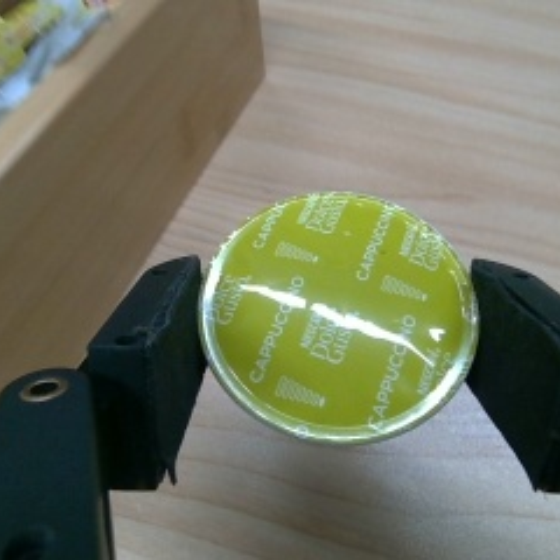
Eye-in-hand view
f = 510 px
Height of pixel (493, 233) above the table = 0 centimeters
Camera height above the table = 16 centimeters
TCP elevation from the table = 6 centimeters
